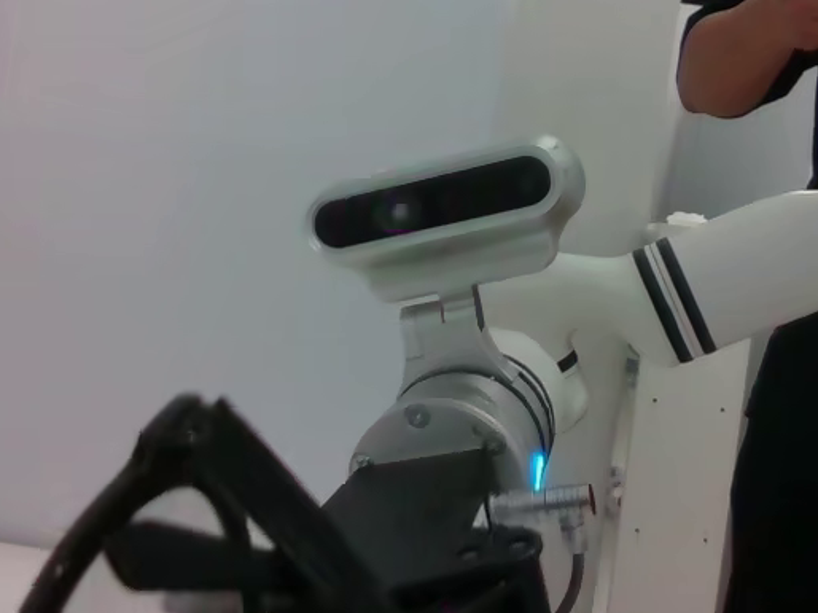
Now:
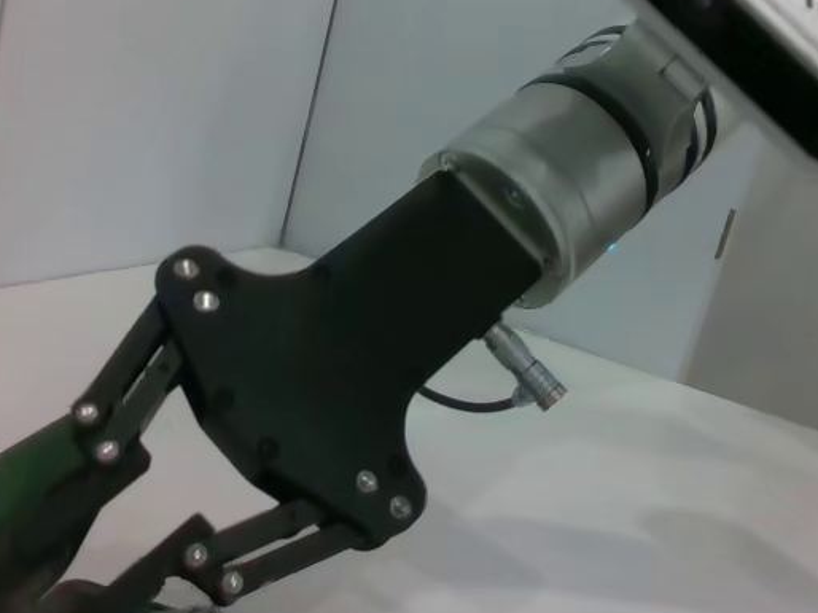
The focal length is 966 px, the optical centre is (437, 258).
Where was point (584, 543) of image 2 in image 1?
out of view
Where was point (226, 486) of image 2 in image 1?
out of view
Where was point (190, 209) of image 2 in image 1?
out of view
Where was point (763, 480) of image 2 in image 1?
out of view
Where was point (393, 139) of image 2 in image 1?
[58, 373]
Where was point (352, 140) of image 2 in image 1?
[4, 382]
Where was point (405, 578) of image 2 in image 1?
out of view
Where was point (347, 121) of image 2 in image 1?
out of view
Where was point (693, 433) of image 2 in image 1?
out of view
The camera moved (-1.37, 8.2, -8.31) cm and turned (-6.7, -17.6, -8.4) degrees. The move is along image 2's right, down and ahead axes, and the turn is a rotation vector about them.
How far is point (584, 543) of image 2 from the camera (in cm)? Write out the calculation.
Same point in image 1: out of view, so can't triangulate
Depth by eye ~ 47.2 cm
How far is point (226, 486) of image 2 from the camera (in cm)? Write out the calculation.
Same point in image 1: out of view, so can't triangulate
Depth by eye ~ 43.5 cm
